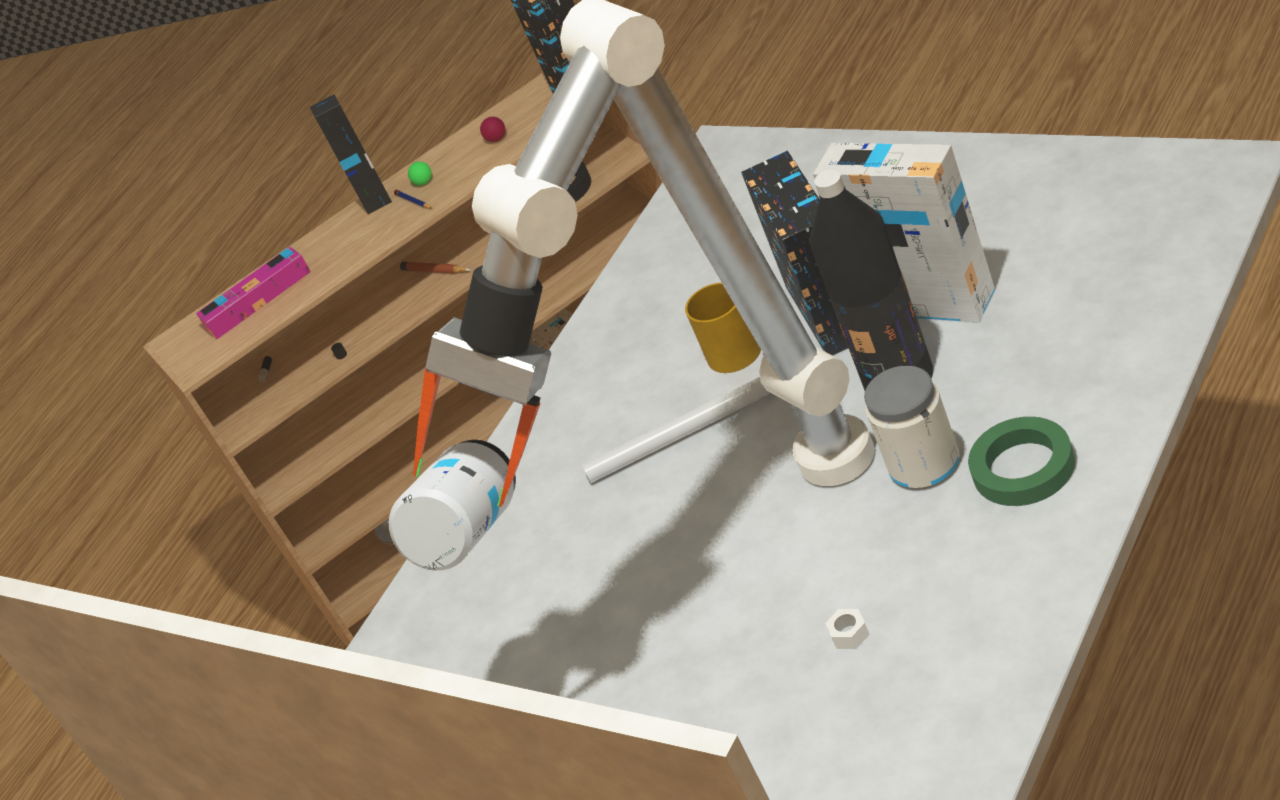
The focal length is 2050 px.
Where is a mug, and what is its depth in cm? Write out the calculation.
Position in the image: (721, 330)
Endpoints: (696, 292), (741, 369)
Span in the image = sqrt((741 - 696)^2 + (369 - 292)^2) = 89 px
Actual span: about 11.3 cm
Distance from the camera = focal length * actual span / span in the image = 2050 * 11.3 / 89 = 260.3 cm
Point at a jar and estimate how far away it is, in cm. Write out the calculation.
Position in the image: (451, 505)
Endpoints: (423, 474), (484, 534)
Span in the image = sqrt((484 - 423)^2 + (534 - 474)^2) = 86 px
Actual span: about 8.5 cm
Distance from the camera = focal length * actual span / span in the image = 2050 * 8.5 / 86 = 202.6 cm
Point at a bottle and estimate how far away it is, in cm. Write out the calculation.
Position in the image: (865, 282)
Endpoints: (828, 292), (899, 267)
Span in the image = sqrt((899 - 828)^2 + (292 - 267)^2) = 75 px
Actual span: about 8.5 cm
Distance from the camera = focal length * actual span / span in the image = 2050 * 8.5 / 75 = 232.3 cm
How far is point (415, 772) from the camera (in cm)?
178.3
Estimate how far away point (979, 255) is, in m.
2.49
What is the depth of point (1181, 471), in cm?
341.9
